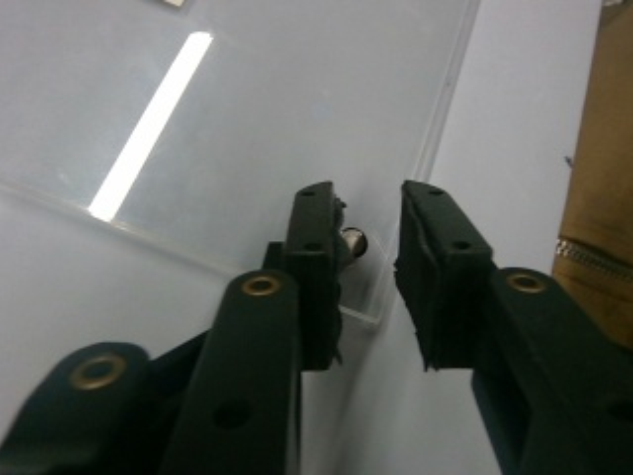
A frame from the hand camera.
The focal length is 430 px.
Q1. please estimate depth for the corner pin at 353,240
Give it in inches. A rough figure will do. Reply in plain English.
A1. The corner pin at 353,240 sits about 4 inches away.

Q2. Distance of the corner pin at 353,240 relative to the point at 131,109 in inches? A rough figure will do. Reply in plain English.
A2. Best guess: 3 inches.

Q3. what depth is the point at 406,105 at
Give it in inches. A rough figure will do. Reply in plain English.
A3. Estimated at 5 inches.

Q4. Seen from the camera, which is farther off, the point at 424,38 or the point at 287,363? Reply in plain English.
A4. The more distant is the point at 424,38.

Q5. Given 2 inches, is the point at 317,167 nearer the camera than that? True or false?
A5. false

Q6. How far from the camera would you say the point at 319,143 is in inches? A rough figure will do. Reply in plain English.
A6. Around 5 inches.

